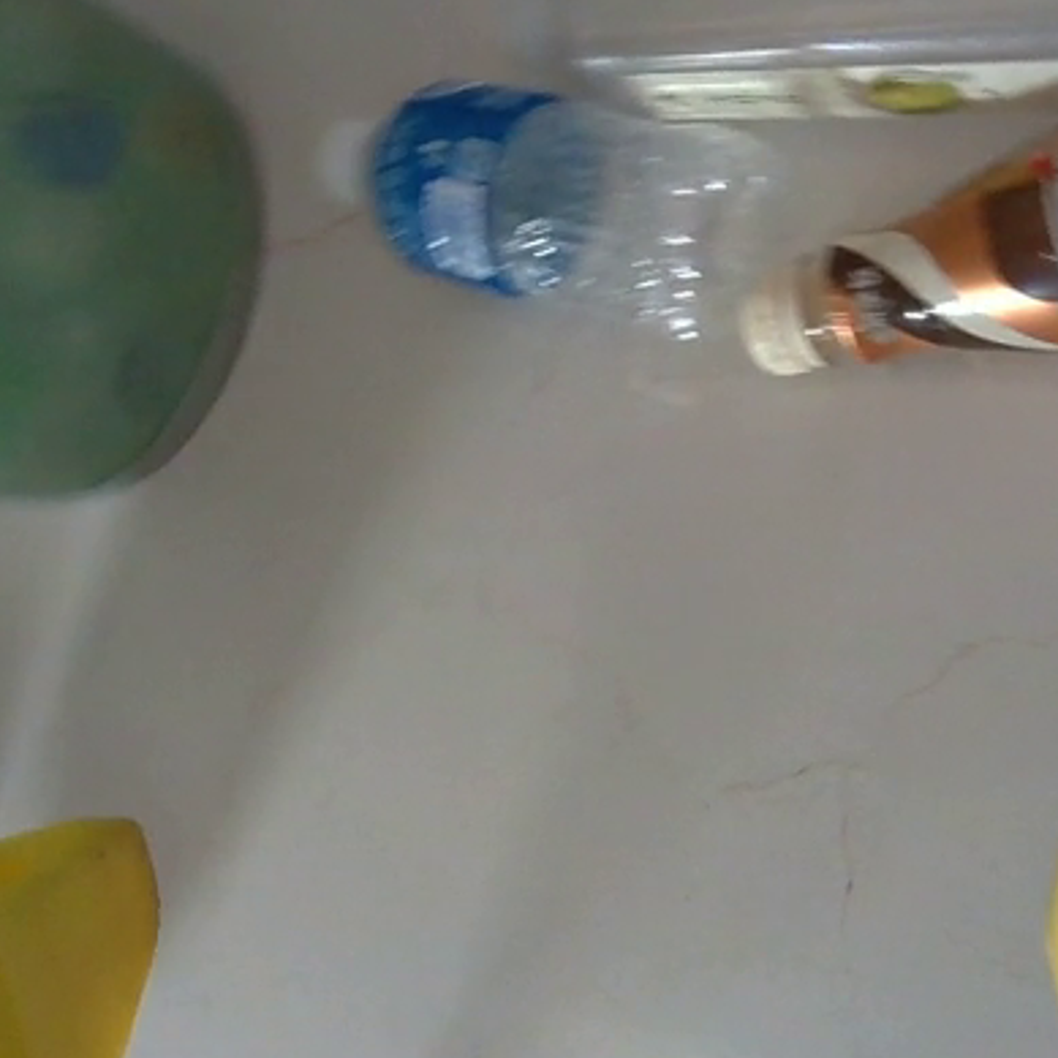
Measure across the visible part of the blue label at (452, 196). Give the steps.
Actual size ≈ 5.8 cm
Edge pixels: (437, 272), (474, 85)
Size in pixels = √((474 - 437)² + (272 - 85)²) = 191 px
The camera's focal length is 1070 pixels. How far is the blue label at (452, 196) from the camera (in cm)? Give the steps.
Depth = focal length × actual size / size in pixels = 1070 × 5.8 / 191 = 32.5 cm
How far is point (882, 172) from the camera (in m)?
0.322
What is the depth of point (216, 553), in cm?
43.7
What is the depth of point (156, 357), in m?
0.412
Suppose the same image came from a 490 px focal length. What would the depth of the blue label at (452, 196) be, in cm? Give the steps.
Depth = focal length × actual size / size in pixels = 490 × 5.8 / 191 = 14.9 cm
